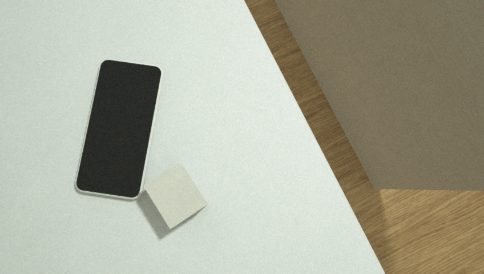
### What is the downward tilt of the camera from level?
82 degrees

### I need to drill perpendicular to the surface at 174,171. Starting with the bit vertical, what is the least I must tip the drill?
0 degrees

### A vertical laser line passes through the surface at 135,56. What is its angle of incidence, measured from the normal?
0 degrees

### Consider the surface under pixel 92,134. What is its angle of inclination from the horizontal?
0 degrees

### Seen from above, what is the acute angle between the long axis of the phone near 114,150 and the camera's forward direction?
7 degrees

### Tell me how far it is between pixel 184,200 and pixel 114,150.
10 cm

